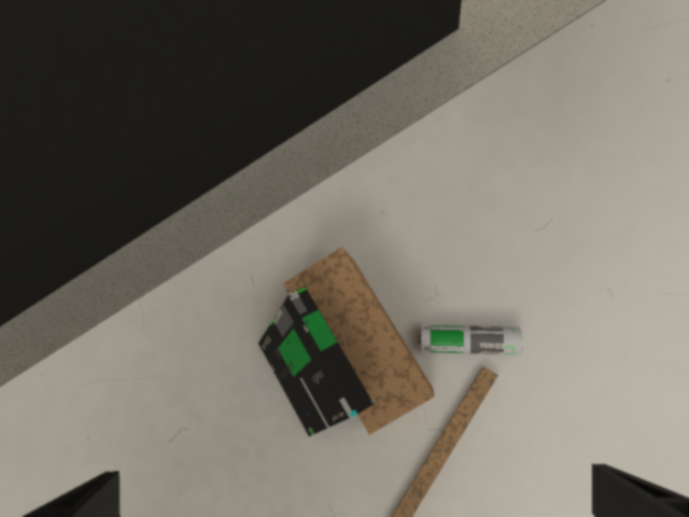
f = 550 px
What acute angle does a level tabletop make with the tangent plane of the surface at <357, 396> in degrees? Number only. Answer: 31
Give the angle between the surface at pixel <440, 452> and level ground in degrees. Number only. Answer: 1
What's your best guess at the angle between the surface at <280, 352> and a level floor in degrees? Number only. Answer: 59
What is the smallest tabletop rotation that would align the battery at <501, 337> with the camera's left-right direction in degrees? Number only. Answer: 1
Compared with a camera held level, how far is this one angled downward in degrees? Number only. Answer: 78
